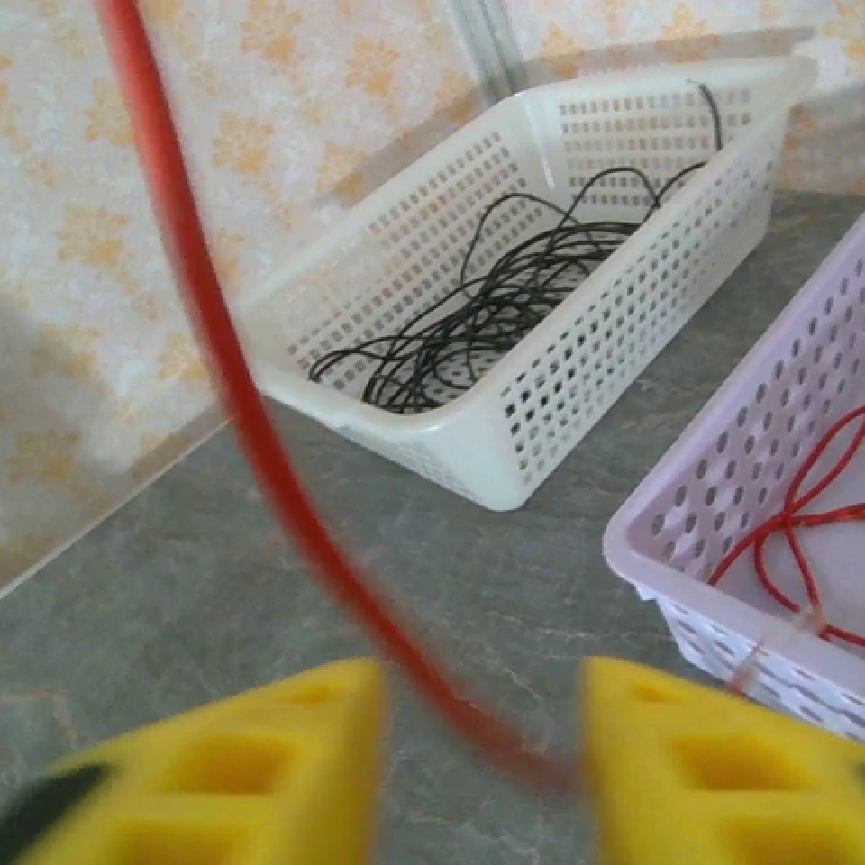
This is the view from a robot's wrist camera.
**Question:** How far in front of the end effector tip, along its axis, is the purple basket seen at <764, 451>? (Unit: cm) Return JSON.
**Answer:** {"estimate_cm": 18.8}

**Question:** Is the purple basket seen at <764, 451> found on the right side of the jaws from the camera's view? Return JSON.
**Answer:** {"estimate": true}

